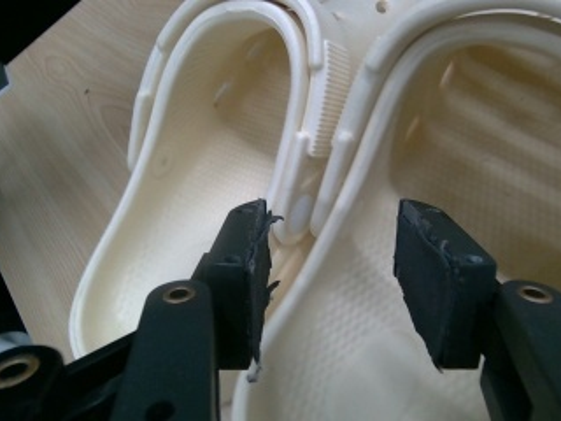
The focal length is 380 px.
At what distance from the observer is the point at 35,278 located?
250 mm

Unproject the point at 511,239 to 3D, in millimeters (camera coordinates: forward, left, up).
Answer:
(158, -100, -12)

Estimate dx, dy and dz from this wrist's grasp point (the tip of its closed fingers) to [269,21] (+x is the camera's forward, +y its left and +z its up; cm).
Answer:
(1.7, 1.9, 7.0)

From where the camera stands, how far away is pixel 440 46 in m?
0.098

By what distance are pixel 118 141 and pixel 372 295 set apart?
21.3cm

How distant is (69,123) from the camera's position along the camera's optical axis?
0.314 m

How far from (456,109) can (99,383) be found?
198 millimetres

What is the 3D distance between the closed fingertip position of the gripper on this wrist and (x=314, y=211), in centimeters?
2.5

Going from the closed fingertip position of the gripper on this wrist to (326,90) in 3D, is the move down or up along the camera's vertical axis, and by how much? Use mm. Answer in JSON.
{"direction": "up", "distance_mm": 44}

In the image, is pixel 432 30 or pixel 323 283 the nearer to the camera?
pixel 432 30

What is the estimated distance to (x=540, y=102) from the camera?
18.1 cm

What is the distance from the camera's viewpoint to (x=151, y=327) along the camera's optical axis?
0.220 ft

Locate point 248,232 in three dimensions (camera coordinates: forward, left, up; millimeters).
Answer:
(92, 8, -5)

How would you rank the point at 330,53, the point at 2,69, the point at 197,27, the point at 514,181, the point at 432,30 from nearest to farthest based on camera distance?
the point at 432,30 < the point at 330,53 < the point at 197,27 < the point at 514,181 < the point at 2,69

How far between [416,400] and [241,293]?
0.108 meters

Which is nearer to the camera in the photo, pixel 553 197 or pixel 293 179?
pixel 293 179

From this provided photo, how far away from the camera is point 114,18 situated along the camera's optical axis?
1.204 ft

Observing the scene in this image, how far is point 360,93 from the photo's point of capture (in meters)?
0.110

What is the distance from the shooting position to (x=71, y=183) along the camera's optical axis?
0.280 m

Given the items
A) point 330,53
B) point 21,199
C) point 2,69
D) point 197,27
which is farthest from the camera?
point 2,69

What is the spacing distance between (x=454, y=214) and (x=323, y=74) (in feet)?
0.317

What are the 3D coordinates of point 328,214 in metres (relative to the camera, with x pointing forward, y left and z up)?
(0.133, -0.017, -0.002)

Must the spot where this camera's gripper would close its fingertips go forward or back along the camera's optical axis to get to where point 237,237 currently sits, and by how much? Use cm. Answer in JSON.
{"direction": "back", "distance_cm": 2.1}

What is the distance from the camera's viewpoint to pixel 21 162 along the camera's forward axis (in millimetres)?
313

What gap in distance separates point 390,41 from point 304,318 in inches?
4.80

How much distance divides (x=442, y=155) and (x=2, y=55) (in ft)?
1.498

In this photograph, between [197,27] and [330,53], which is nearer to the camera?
[330,53]
